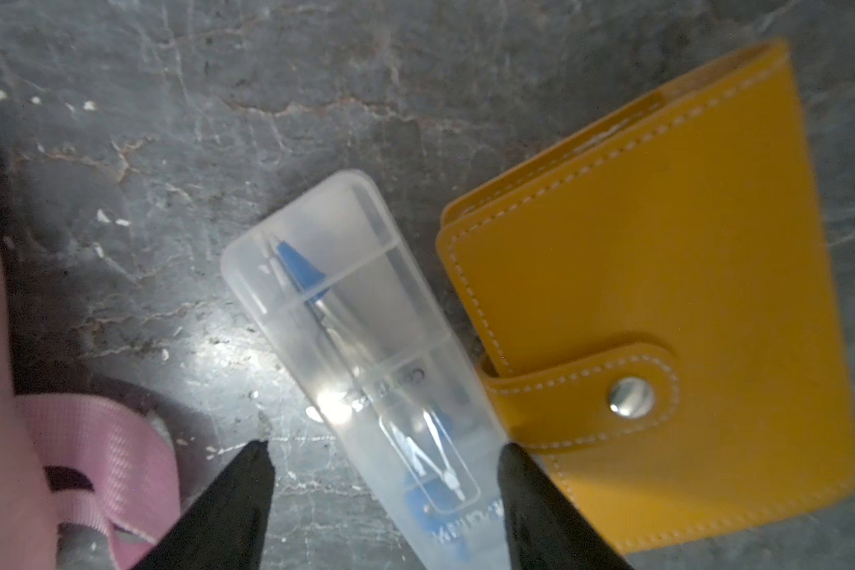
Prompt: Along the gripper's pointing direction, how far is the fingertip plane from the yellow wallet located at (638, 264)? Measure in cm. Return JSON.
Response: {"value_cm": 0.6}

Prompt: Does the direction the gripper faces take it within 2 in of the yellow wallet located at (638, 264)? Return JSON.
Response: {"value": false}

